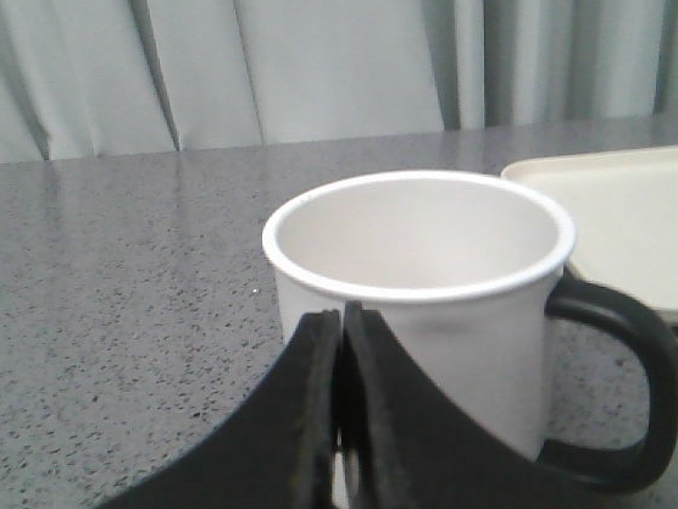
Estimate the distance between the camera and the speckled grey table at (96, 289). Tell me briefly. The depth is 35.0 centimetres.
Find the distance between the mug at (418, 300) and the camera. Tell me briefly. The mug at (418, 300) sits about 14.5 centimetres away.
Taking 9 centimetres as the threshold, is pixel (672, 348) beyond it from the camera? yep
